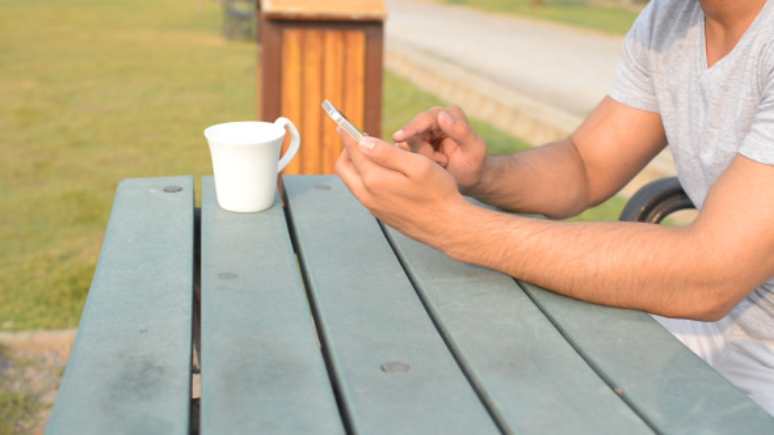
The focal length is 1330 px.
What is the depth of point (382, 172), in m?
1.23
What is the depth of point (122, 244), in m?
1.31
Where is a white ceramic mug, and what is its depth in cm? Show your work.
Position in the image: (249, 161)
Edges: (228, 210), (265, 122)
Size in pixels = √((265 - 228)² + (210 - 122)²) = 95 px
Physical size ≈ 10.0 cm
Depth = focal length × physical size / size in pixels = 1330 × 10.0 / 95 = 140.0 cm
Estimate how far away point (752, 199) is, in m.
1.20
